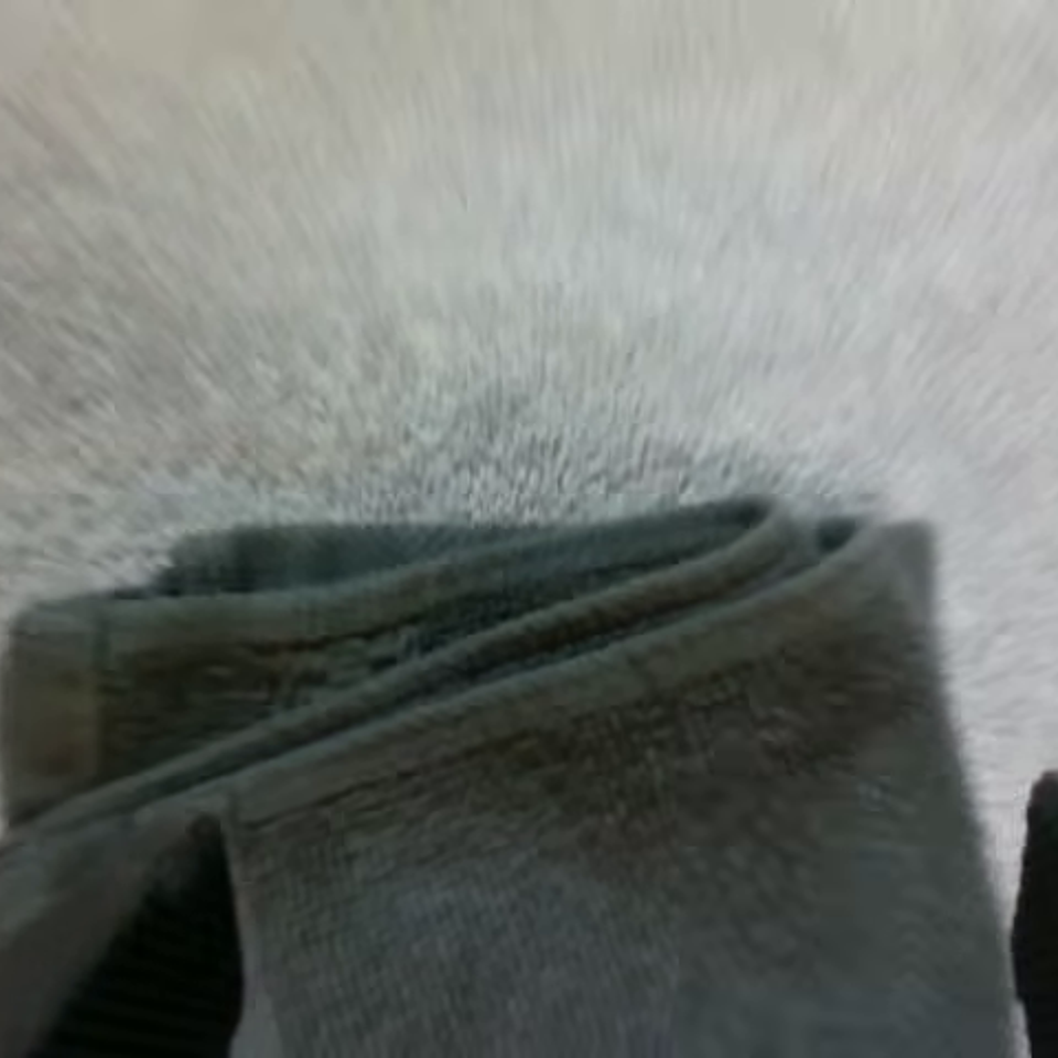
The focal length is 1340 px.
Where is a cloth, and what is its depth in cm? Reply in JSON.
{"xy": [589, 787], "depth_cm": 20.0}
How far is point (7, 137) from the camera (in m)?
0.23
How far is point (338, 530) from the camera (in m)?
0.23
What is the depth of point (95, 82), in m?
0.23
